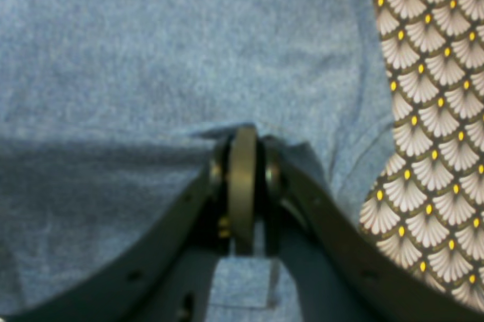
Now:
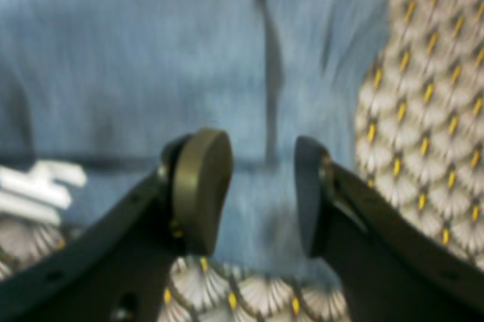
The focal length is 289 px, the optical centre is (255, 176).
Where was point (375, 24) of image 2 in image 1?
[380, 135]
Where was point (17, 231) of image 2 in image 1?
out of view
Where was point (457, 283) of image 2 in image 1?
on the gripper
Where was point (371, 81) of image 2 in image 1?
[374, 197]
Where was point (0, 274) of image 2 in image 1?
out of view
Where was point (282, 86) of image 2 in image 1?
hidden
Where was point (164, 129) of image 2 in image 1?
hidden
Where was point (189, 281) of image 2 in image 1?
out of view
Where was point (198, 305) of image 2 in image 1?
out of view
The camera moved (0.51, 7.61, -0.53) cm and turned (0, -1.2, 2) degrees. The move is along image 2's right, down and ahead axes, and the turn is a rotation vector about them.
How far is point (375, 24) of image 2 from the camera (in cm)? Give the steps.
Same point in image 1: (380, 135)
Lens distortion: small
Without the rotation = (380, 135) rotated by (0, 1.2, -2) degrees = (386, 130)
Shift in y = 130 - 24 = 106 px
Pixels from centre = 130 - 176 = -46 px
Depth = (focal length × move down - pixels from centre × move ahead) / shift = (289 × 7.61 - (-46) × (-0.53)) / 106 = (2199.29 - 24.38) / 106 = 2174.91 / 106 = 20.5 cm
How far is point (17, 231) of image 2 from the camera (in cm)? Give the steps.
Same point in image 1: out of view, so can't triangulate
Depth ≈ 15.2 cm
